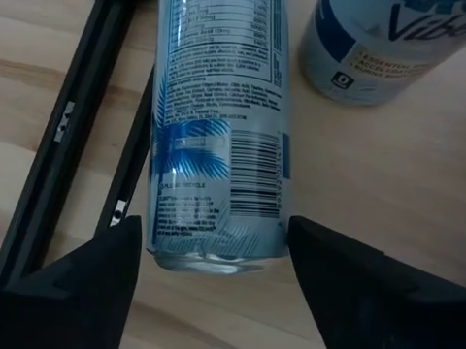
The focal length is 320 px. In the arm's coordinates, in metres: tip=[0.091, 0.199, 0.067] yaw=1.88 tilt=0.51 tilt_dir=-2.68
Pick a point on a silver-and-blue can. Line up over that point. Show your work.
Silver-and-blue can: at (217, 145)
Where the gripper would land: (219, 231)
Error right in the image ≈ 0.001 m
Error up in the image ≈ 0.028 m
Image right, in the arm's axes = (cos(yaw), sin(yaw)) = (cos(1.88), sin(1.88)) = (-0.304, 0.953)
Image up, in the arm's axes = (-sin(yaw), cos(yaw)) = (-0.953, -0.304)
Move = error right * image right + error up * image up = 0.001 * (-0.304, 0.953) + 0.028 * (-0.953, -0.304) = (-0.027, -0.008) m
Goal = tip + move = (0.091, 0.199) + (-0.027, -0.008) = (0.064, 0.191) m
Length of the move = sqrt((-0.027)^2 + (-0.008)^2) = 0.028 m
Lined up before the move (within 0.02 m)? 0.028 >= 0.02, so no
